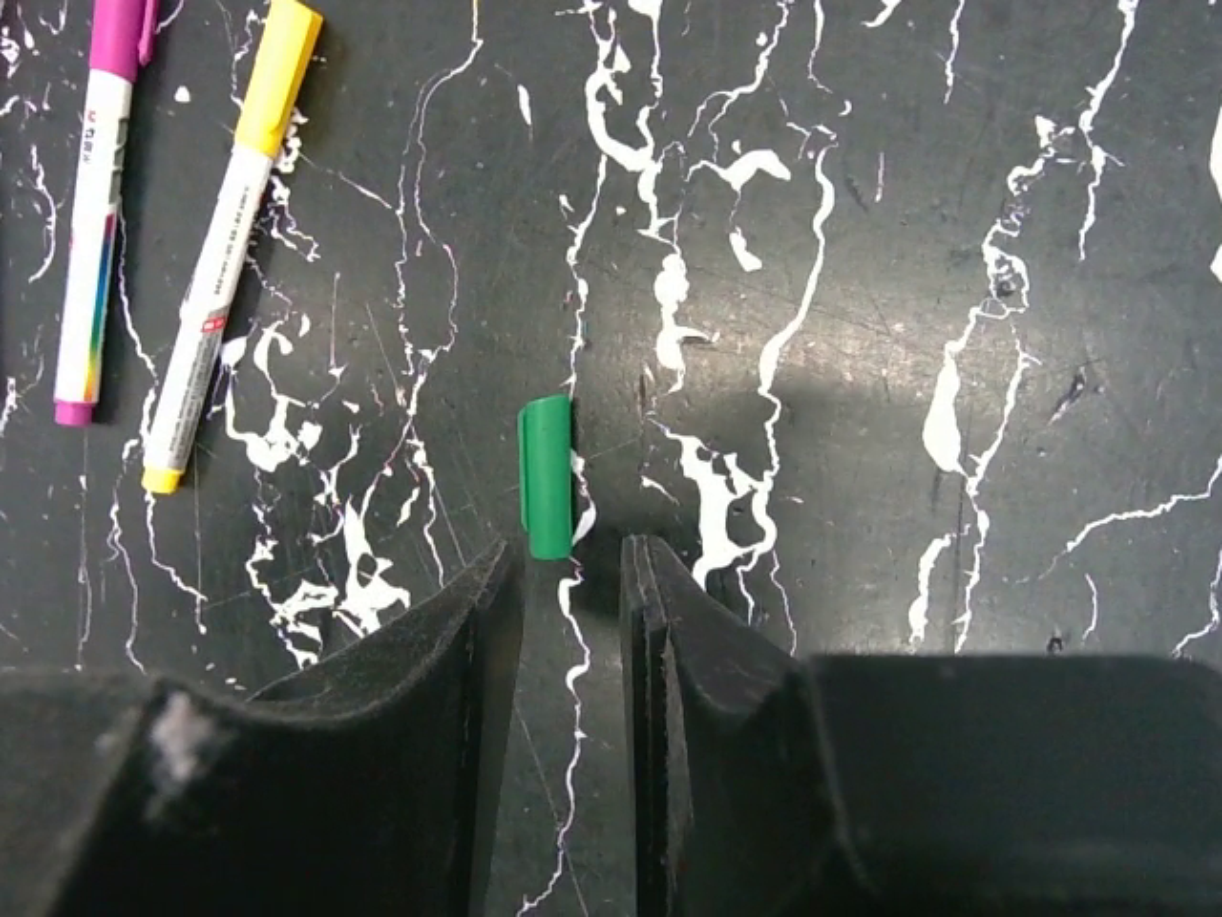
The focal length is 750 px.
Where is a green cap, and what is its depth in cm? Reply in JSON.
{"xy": [545, 421], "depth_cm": 18.8}
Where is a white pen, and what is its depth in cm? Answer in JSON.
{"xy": [291, 33], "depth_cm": 19.3}
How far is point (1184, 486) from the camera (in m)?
0.172
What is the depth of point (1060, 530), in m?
0.178
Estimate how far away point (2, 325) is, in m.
0.229
